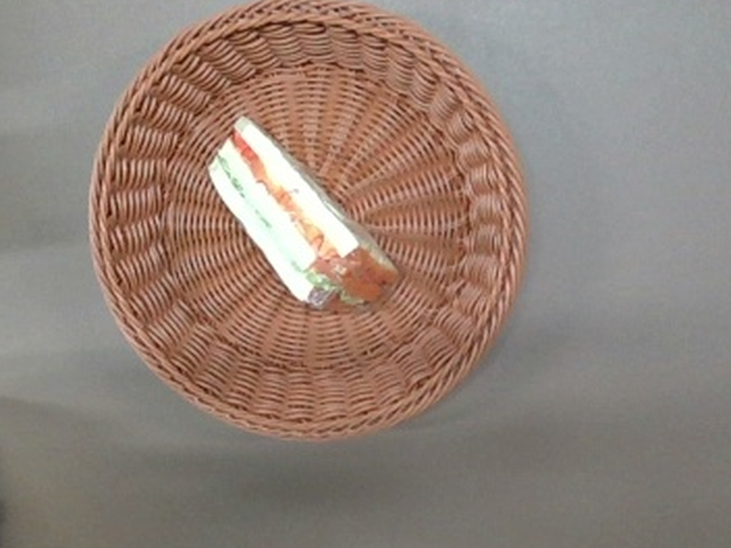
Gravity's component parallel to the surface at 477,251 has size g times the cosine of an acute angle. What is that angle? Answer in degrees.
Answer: 38
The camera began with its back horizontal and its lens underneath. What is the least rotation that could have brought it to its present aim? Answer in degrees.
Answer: 9
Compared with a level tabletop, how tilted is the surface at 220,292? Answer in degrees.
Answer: 4
